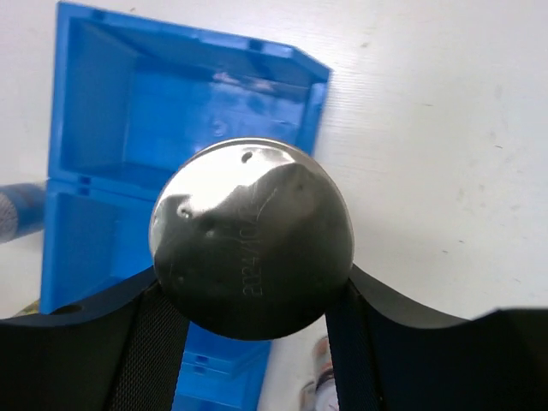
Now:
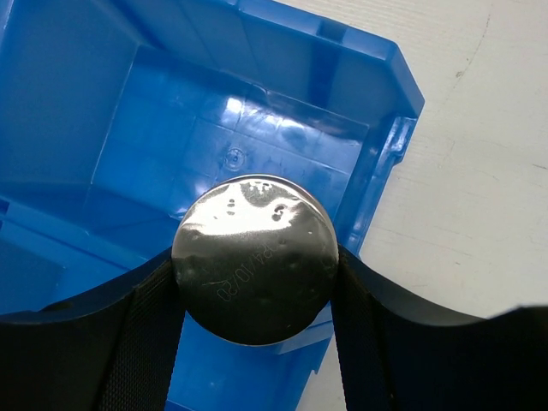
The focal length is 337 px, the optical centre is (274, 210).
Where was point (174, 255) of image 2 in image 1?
on the gripper
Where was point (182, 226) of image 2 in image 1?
moved
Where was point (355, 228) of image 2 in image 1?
hidden
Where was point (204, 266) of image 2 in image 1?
moved
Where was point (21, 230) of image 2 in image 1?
[100, 193]
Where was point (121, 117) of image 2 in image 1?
[134, 110]
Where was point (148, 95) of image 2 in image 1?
[149, 91]
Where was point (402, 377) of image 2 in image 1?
on the gripper
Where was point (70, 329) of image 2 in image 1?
on the gripper
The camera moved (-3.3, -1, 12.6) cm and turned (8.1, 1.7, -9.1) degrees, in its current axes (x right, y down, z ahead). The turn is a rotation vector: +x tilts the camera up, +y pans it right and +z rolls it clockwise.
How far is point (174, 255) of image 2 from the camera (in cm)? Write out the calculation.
Match in image 1: it moves with the camera, so can't triangulate
Depth by eye ≈ 11.7 cm
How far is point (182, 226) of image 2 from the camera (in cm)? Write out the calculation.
Match in image 1: it moved, so can't triangulate
Depth by eye ≈ 11.8 cm
